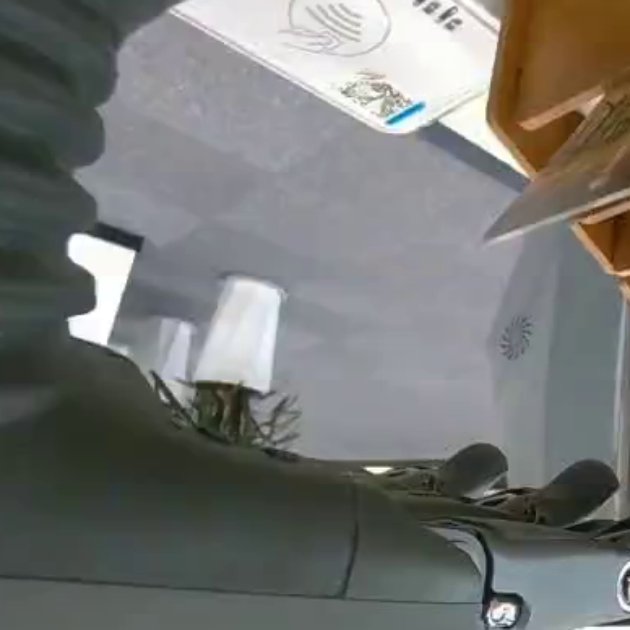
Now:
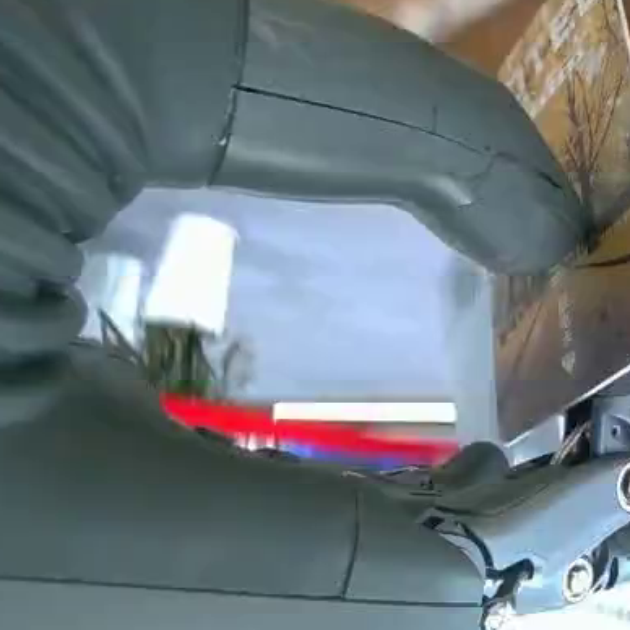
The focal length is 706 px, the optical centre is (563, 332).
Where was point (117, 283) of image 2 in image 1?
[169, 346]
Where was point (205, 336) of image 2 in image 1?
[252, 395]
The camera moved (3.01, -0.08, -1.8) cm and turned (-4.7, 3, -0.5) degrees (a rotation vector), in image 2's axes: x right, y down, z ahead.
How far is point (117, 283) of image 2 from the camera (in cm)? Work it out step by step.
Match in image 1: (169, 346)
Lens distortion: small
Corrected for the turn = (169, 346) rotated by (4.7, -3, 0.5) degrees = (118, 284)
Shift in x = 118 - 117 = 1 px, too small to triangulate
Depth ≈ 344.2 cm
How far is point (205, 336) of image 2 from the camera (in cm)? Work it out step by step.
Match in image 1: (252, 395)
Lens distortion: small
Corrected for the turn = (252, 395) rotated by (4.7, -3, 0.5) degrees = (208, 335)
Shift in x = 208 - 205 = 3 px, too small to triangulate
Depth ≈ 268.8 cm
